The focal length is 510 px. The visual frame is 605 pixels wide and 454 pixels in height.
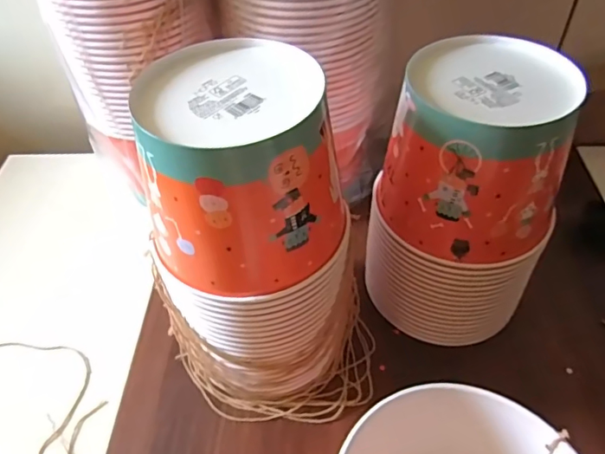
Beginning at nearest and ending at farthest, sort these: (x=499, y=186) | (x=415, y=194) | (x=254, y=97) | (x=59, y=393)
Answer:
1. (x=254, y=97)
2. (x=499, y=186)
3. (x=415, y=194)
4. (x=59, y=393)

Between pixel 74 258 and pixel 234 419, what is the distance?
0.330m

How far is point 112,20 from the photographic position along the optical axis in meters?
0.482

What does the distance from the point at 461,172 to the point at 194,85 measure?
0.208m

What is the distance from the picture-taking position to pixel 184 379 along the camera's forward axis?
0.518m

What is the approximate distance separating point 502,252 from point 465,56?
168 mm

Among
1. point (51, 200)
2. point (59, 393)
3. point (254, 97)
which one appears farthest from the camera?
point (51, 200)

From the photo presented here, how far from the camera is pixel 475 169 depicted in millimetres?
381

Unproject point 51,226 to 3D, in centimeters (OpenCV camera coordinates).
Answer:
(-35.1, -0.1, 70.3)

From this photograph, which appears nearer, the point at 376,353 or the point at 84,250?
the point at 376,353

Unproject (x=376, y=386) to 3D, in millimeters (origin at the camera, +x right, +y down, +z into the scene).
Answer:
(73, 157, 502)

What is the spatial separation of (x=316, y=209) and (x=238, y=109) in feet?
0.291

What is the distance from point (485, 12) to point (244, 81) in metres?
0.557

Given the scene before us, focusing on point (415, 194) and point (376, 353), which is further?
point (376, 353)

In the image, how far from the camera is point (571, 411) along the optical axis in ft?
1.606

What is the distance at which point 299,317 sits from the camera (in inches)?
16.76

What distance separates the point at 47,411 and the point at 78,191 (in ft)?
1.136

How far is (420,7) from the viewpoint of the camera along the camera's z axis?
0.847 m

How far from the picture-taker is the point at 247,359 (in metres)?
0.443

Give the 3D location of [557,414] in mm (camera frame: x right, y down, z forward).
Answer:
(241, 177, 489)

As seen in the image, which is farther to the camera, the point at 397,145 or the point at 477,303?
the point at 477,303

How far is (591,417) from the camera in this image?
48.4 cm

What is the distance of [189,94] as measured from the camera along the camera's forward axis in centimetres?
35.4
